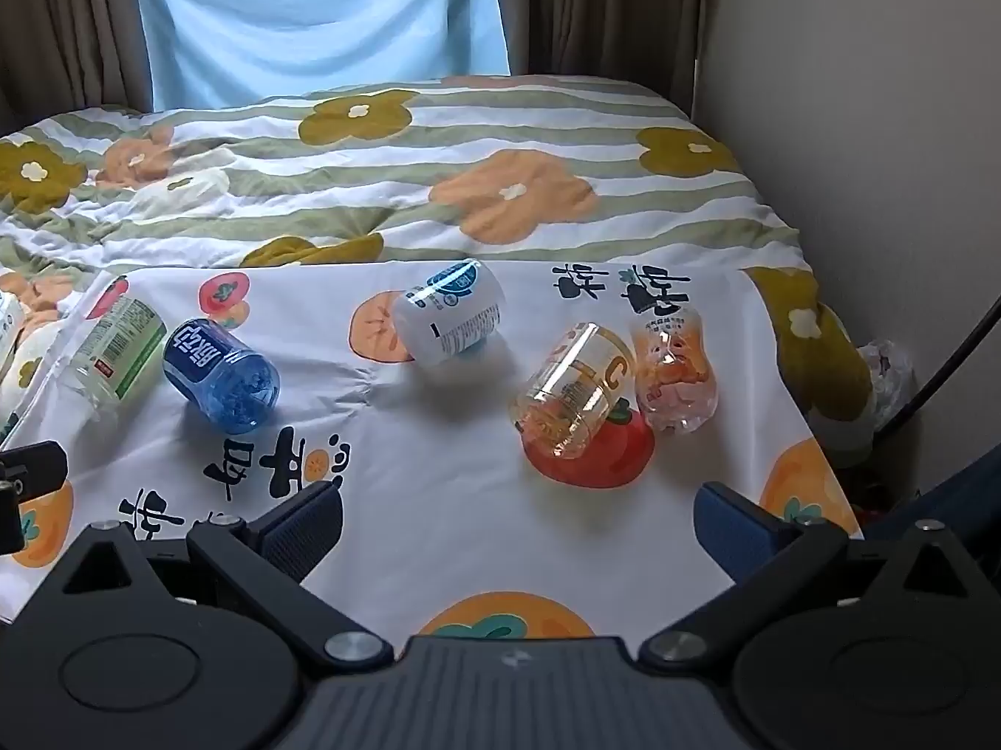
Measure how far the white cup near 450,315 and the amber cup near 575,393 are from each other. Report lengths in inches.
Best guess: 4.5 inches.

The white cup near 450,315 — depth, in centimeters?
I'd estimate 40.7 centimeters.

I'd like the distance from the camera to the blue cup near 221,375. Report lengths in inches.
13.9 inches or so.

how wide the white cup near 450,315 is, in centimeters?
6.1 centimeters, roughly.

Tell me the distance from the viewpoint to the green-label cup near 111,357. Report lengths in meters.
0.374 meters or so.

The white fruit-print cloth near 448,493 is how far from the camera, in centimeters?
The white fruit-print cloth near 448,493 sits about 36.6 centimeters away.

